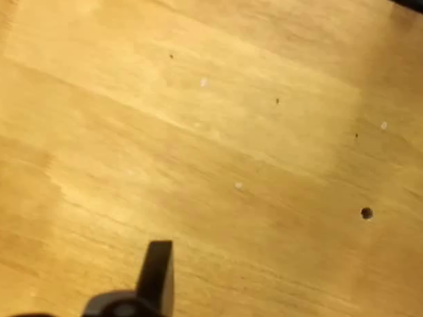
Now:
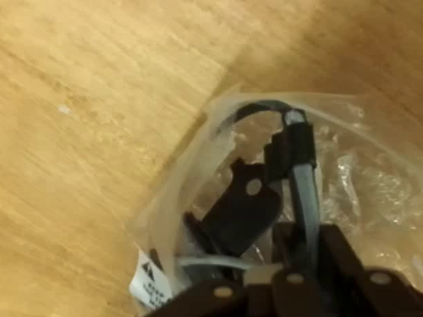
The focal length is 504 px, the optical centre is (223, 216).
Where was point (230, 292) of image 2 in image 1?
on the gripper
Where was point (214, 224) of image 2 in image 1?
moved
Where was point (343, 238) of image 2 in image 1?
on the gripper
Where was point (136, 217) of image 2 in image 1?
out of view
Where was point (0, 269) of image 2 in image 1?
out of view
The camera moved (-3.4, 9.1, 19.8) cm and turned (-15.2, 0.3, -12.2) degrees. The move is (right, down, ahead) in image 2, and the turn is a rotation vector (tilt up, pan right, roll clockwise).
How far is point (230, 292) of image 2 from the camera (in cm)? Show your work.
Match in image 1: it moves with the camera, so can't triangulate
Depth by eye ≈ 11.9 cm
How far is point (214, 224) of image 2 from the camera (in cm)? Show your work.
Match in image 1: it moved, so can't triangulate
Depth by eye ≈ 18.8 cm
